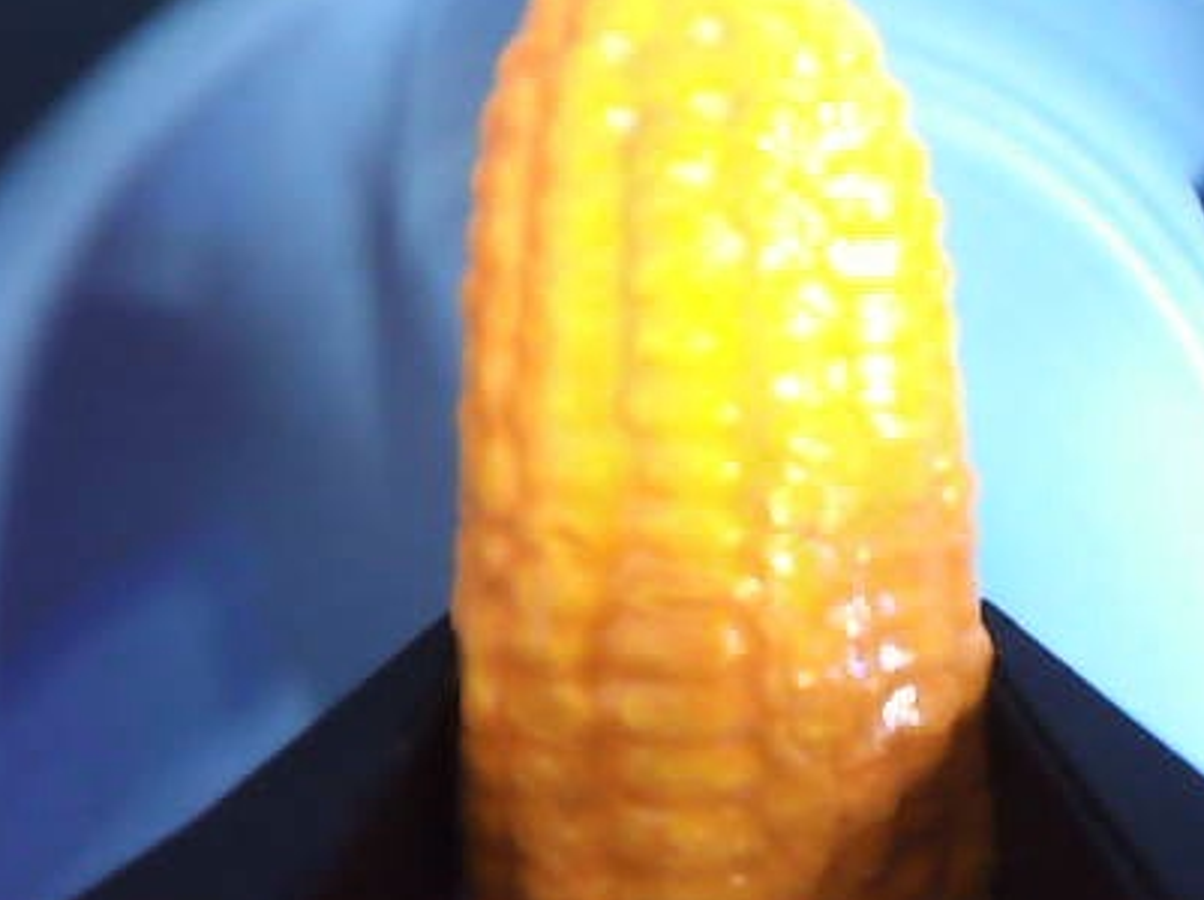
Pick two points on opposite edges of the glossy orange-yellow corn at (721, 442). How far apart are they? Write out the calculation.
Physical size ≈ 3.6 cm
Opposite edges: (460, 442), (965, 442)
Apparent size = 965 − 460 = 505 px
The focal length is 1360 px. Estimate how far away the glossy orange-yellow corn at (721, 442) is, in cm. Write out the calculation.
Depth = focal length × physical size ÷ apparent size = 1360 × 3.6 ÷ 505 = 9.7 cm
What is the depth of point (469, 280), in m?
0.099
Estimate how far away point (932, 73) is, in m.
0.212
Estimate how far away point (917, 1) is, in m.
0.208
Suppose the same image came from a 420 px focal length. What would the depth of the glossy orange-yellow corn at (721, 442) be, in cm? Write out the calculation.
Depth = focal length × physical size ÷ apparent size = 420 × 3.6 ÷ 505 = 3.0 cm
